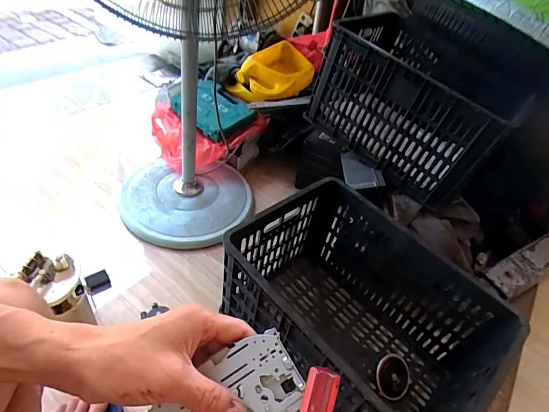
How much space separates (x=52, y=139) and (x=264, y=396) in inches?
45.60

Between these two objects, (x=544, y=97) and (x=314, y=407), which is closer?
(x=314, y=407)

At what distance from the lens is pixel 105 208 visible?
106.7cm

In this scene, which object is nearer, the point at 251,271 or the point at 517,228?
the point at 251,271

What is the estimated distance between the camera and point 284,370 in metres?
0.280

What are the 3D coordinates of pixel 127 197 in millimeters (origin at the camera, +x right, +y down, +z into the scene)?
(-420, -26, 1022)

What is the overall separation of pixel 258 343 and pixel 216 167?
34.62 inches

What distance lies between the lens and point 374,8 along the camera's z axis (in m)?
1.241

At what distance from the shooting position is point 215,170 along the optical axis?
3.659ft

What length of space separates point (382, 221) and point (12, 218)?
0.987 meters

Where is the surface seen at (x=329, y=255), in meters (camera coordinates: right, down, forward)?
(0.147, 0.132, 0.957)

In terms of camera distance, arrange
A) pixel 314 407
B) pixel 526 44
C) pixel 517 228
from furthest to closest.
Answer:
pixel 517 228
pixel 526 44
pixel 314 407

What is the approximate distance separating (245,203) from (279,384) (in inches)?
32.49

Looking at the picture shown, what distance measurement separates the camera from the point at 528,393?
81.9 cm

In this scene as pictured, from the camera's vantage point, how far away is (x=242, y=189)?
1.123 meters

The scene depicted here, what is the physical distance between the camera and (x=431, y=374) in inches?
32.47

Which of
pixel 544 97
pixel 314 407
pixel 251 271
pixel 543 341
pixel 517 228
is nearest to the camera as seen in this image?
pixel 314 407

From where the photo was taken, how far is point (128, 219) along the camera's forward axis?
0.975 metres

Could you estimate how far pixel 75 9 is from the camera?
5.720ft

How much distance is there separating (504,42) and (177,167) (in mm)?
879

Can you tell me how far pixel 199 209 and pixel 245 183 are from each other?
0.641 feet

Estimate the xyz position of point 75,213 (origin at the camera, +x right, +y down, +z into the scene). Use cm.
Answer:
(-57.0, 2.2, 102.4)

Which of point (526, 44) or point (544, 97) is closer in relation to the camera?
point (526, 44)
